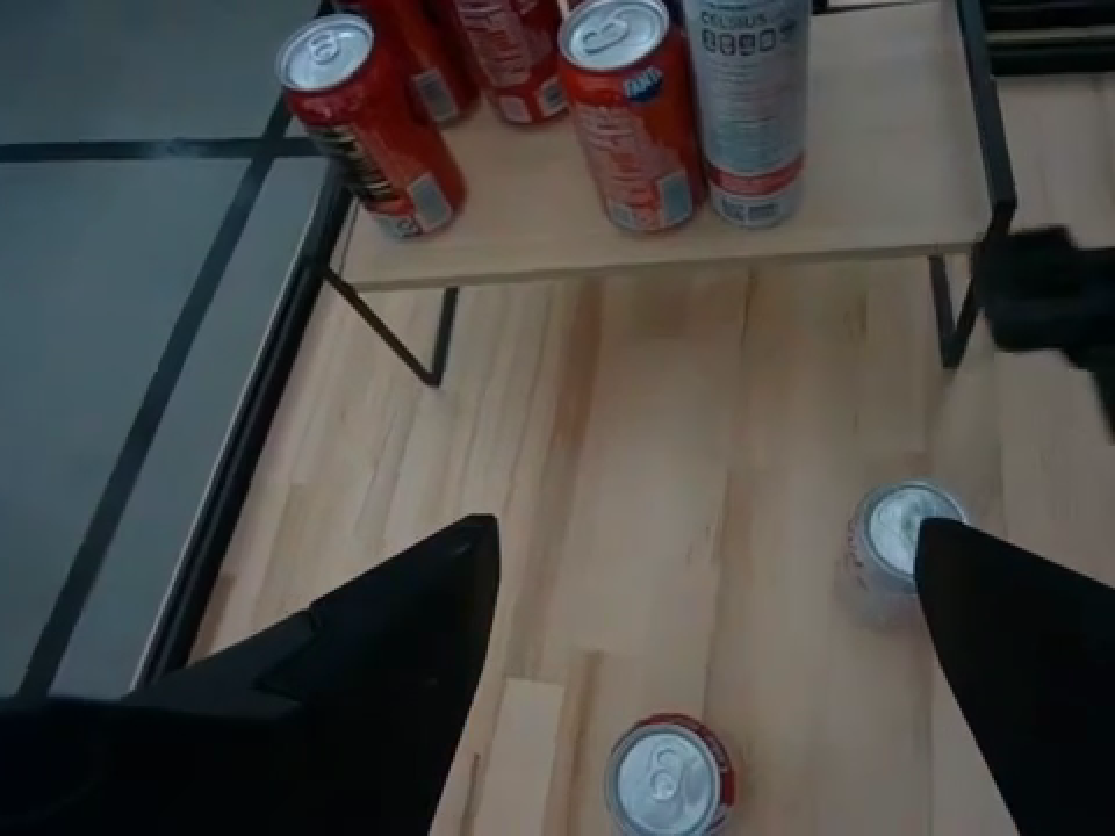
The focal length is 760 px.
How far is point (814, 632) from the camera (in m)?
0.485
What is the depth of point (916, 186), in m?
0.440
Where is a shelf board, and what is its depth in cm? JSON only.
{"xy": [897, 196], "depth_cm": 44.0}
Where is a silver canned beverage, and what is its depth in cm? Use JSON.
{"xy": [737, 80], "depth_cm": 35.2}
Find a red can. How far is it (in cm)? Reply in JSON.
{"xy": [623, 47], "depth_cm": 35.8}
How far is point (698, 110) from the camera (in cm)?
38.6
